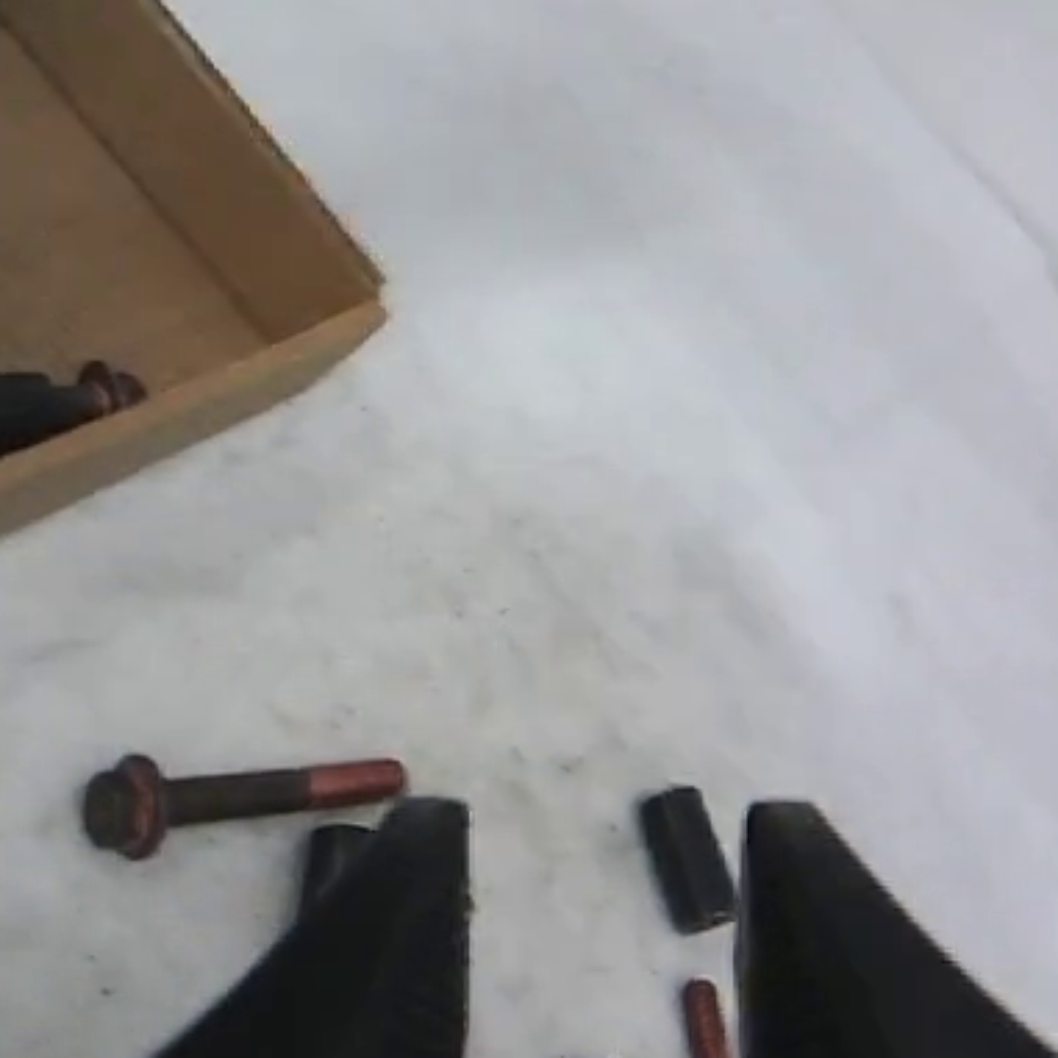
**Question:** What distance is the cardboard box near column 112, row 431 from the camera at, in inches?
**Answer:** 10.8 inches

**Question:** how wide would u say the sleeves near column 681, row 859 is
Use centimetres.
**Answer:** 1.8 centimetres

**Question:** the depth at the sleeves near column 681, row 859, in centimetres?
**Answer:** 34.5 centimetres

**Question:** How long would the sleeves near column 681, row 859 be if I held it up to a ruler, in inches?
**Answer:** 1.4 inches

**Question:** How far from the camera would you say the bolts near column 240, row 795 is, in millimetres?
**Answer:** 282 millimetres

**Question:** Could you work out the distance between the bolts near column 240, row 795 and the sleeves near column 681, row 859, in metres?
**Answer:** 0.118 metres

